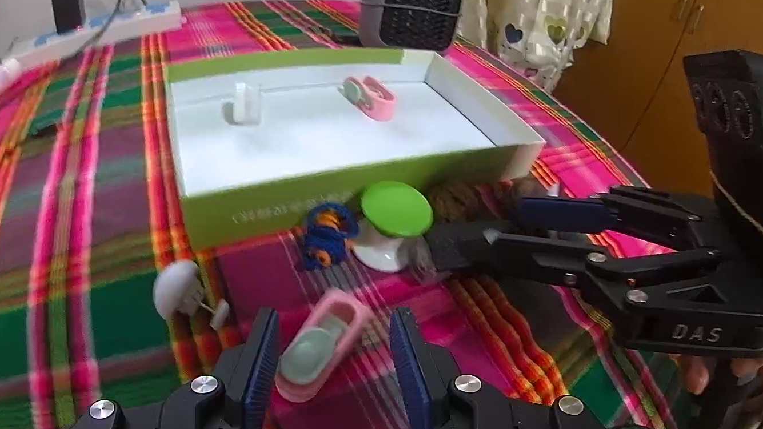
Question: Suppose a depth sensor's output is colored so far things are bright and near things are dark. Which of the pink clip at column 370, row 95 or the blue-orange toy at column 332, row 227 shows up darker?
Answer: the blue-orange toy

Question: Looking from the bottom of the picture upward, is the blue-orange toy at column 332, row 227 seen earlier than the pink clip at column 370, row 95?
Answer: yes

